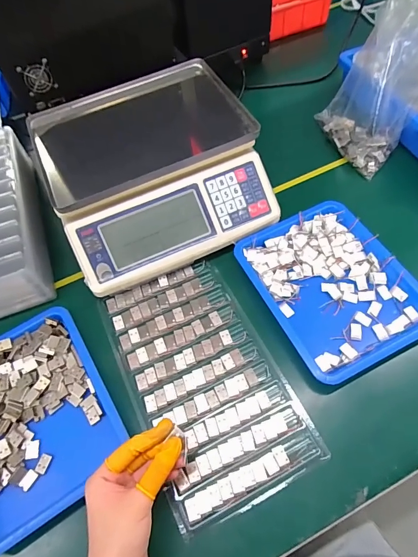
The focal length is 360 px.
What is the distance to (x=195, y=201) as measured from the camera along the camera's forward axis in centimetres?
47.7

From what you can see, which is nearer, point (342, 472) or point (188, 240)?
point (342, 472)

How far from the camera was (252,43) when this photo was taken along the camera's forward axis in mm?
679

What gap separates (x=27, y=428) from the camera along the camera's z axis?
0.404 metres

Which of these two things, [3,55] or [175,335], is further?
[3,55]

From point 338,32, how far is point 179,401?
2.943 feet

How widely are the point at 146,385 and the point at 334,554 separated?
0.333 m

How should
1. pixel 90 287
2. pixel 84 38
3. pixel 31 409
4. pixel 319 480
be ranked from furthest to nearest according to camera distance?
pixel 84 38 → pixel 90 287 → pixel 31 409 → pixel 319 480

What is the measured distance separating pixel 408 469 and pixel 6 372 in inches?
17.86

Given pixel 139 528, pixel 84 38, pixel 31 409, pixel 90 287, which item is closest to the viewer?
pixel 139 528

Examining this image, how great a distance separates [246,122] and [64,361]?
0.388 meters

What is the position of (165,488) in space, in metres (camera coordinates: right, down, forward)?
(-0.045, 0.216, 0.368)

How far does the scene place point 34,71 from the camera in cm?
55.8

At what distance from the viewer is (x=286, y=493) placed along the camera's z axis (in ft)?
1.176

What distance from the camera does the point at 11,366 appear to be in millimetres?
429

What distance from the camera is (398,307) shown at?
1.445 feet

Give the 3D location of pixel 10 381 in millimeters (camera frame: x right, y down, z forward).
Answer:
(-235, 122, 424)

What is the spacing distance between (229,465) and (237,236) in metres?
0.276

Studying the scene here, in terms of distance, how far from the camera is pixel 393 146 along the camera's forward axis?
565mm

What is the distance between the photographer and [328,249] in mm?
482

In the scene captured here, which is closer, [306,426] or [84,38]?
[306,426]

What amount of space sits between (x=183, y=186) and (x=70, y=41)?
1.441 ft

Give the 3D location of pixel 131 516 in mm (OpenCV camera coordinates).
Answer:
(-64, 196, 295)
